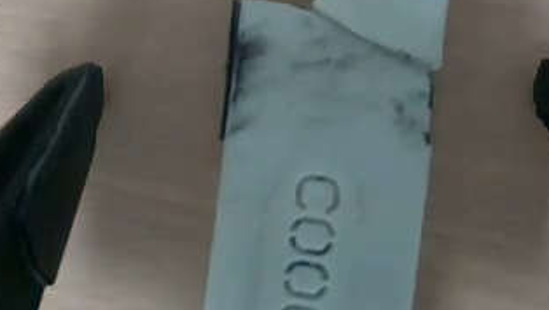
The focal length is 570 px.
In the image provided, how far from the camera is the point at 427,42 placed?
0.13 meters

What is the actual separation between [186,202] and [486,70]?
0.277ft

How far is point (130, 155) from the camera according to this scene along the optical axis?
0.15 meters

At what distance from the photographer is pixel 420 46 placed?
0.415 feet

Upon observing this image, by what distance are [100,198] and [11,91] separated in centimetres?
3.6

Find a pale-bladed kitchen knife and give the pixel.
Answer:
(326,200)

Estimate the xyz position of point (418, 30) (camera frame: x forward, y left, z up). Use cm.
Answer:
(12.7, -3.3, 2.8)

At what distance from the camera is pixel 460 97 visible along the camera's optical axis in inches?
5.75

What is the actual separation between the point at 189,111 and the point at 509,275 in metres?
0.09

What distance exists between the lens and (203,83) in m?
0.15

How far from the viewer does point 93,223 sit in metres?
0.15

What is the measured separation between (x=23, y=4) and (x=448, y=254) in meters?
0.13

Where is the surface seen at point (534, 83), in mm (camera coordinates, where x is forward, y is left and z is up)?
(143, -66, 18)

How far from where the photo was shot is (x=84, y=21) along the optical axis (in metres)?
0.14

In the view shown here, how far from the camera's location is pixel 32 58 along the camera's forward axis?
0.15m
